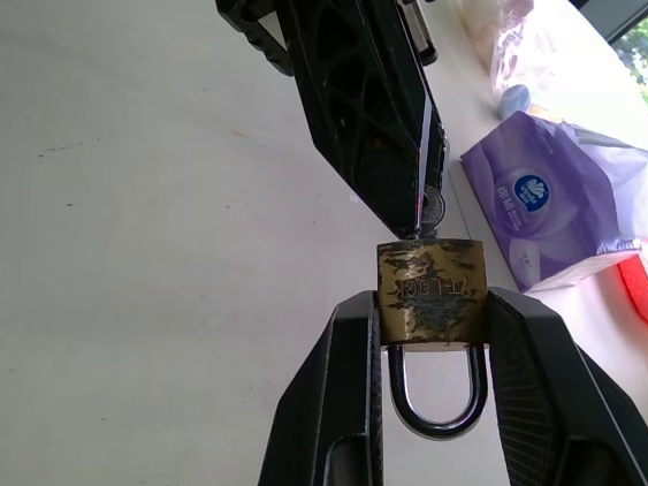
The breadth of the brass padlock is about 1 in.
